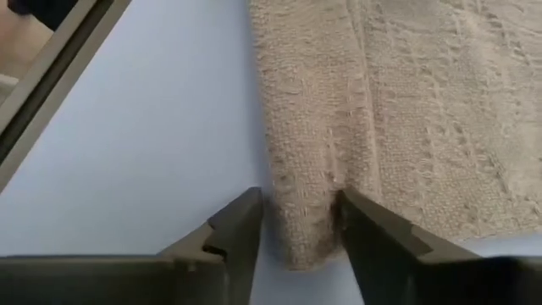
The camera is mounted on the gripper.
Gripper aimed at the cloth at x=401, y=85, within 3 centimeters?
Nope.
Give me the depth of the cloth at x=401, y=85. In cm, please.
Approximately 12.7 centimeters.
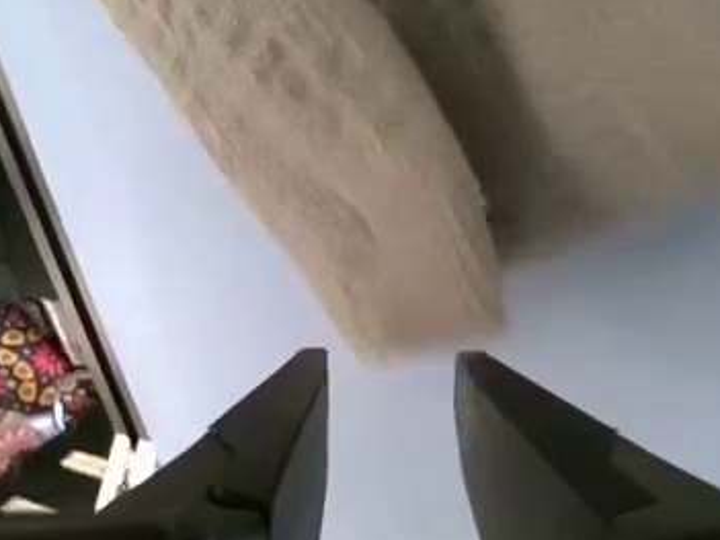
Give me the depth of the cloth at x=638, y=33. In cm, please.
Approximately 9.6 centimeters.
